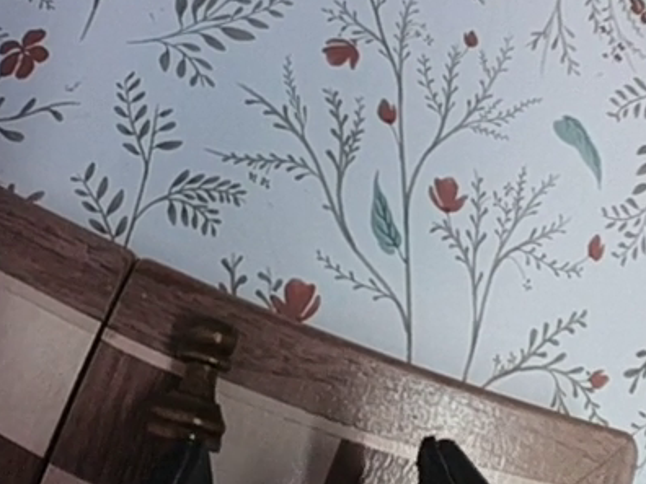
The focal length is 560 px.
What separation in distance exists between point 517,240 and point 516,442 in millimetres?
66

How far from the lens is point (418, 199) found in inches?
6.47

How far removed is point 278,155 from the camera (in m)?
0.16

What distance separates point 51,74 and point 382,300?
121 mm

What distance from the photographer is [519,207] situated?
0.17 meters

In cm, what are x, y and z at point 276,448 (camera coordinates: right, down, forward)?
(-1.0, 4.6, 11.7)

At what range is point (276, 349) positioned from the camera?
0.399 feet

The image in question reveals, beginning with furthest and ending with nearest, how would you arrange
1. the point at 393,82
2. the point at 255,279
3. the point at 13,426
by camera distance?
the point at 393,82 → the point at 255,279 → the point at 13,426

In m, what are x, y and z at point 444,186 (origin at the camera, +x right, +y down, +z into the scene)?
(0.037, -0.017, 0.167)

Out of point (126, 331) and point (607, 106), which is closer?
point (126, 331)

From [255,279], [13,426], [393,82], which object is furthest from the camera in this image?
[393,82]

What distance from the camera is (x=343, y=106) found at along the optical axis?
16.8 centimetres

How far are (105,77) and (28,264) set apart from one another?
0.227 feet

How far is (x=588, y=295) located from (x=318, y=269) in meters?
0.09

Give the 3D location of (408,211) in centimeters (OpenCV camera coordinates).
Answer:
(2.5, -0.9, 16.3)

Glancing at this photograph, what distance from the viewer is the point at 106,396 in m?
0.11

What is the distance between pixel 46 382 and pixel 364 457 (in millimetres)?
72

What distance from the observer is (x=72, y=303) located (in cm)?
11.5

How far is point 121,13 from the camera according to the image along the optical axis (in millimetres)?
162

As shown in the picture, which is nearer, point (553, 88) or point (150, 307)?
point (150, 307)

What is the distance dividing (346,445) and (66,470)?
2.45 inches

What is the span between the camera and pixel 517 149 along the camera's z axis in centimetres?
17.6

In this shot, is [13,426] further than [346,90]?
No
